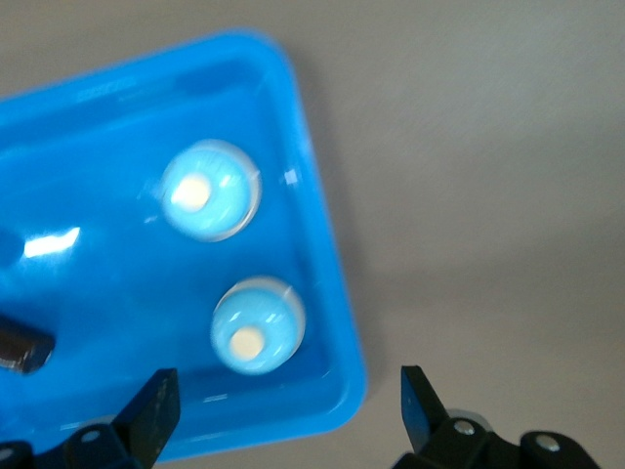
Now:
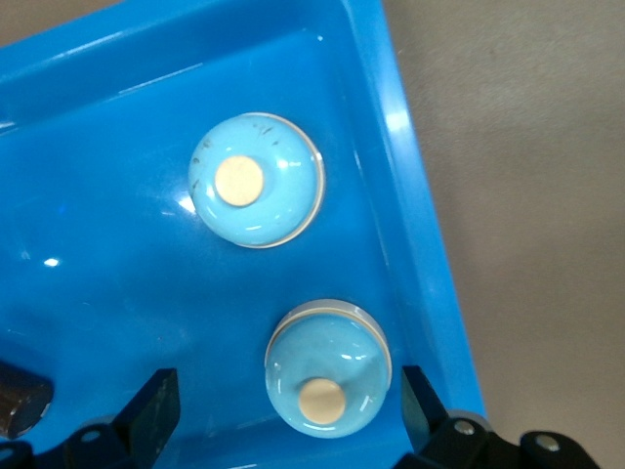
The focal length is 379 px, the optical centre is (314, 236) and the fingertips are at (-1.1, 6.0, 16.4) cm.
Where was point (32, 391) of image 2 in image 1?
[38, 342]
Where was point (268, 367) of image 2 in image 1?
[214, 322]
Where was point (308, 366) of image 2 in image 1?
[240, 320]
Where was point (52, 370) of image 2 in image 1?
[54, 328]
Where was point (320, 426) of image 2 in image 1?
[246, 360]
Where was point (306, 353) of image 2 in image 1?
[240, 312]
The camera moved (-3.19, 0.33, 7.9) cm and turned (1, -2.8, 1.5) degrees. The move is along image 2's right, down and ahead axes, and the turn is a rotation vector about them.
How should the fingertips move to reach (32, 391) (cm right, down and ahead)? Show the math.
In image 1: (38, 342)
Lens distortion: small
With the camera's turn undone = (38, 342) rotated by (-1, 2.8, -1.5) degrees = (67, 352)
Shift in y = 352 - 391 = -39 px
Pixels from centre = 352 - 236 = 116 px
Depth = (focal length × move down - pixels from centre × move ahead) / shift = (379 × 0.33 - 116 × 7.9) / (-39) = (125.07 - 916.4) / (-39) = -791.33 / (-39) = 20.3 cm
Right of the camera ≈ -15.3 cm
Down from the camera ≈ 8.4 cm
Offset = (right, down, depth) - fingertips = (-15.3, 8.4, 20.3) - (-1.1, 6.0, 16.4) = (-14.2, 2.4, 3.9) cm
Between the fingers? no
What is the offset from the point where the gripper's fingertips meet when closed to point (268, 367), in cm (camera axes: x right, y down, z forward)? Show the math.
In image 1: (214, 322)
Lens distortion: small
With the camera's turn undone = (214, 322) rotated by (-1, 2.8, -1.5) degrees = (236, 330)
Shift in y = 330 - 367 = -37 px
Pixels from centre = 330 - 236 = 94 px
Depth = (focal length × move down - pixels from centre × move ahead) / shift = (379 × 0.33 - 94 × 7.9) / (-37) = (125.07 - 742.6) / (-37) = -617.53 / (-37) = 16.7 cm
Right of the camera = (x - centre x) × depth / focal length = (268 - 314) × 16.7 / 379 = -2.0 cm
Down from the camera = (y - centre y) × depth / focal length = (367 - 236) × 16.7 / 379 = 5.8 cm
Offset = (right, down, depth) - fingertips = (-2.0, 5.8, 16.7) - (-1.1, 6.0, 16.4) = (-0.9, -0.2, 0.3) cm
Between the fingers? yes
